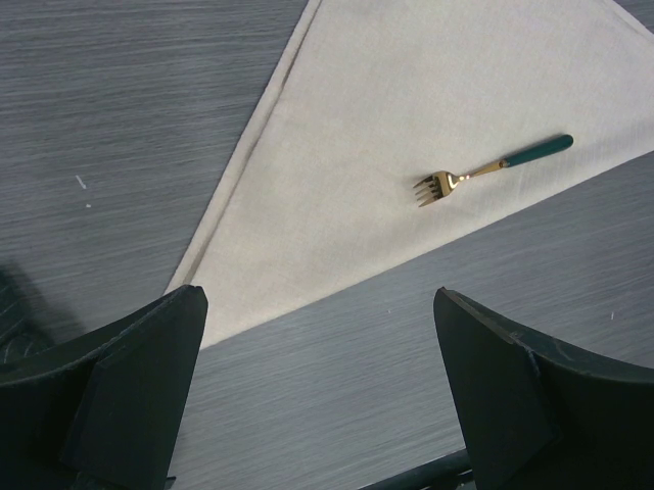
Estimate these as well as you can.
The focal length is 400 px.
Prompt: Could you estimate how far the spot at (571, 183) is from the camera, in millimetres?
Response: It's roughly 419 mm from the lens.

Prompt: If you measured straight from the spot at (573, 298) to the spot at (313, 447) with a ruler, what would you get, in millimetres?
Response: About 323 mm, straight-line.

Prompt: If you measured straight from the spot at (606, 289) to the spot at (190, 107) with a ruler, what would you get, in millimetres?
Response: Around 475 mm, point to point.

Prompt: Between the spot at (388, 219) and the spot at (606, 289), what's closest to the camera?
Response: The spot at (388, 219) is closest.

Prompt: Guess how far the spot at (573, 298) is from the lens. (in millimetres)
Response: It's 442 mm away.

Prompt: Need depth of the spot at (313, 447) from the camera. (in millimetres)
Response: It's about 377 mm away.

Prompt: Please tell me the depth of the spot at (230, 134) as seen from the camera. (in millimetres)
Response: Estimated at 317 mm.

